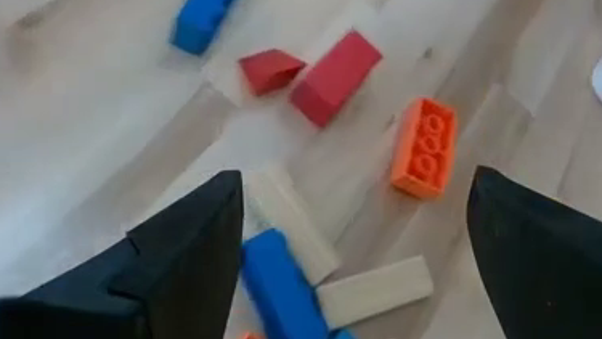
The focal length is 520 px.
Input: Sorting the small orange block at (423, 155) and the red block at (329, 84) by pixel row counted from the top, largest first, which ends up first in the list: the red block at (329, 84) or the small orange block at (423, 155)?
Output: the small orange block
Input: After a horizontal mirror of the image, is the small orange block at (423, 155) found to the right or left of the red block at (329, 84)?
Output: left
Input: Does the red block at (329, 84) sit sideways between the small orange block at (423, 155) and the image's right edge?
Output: no
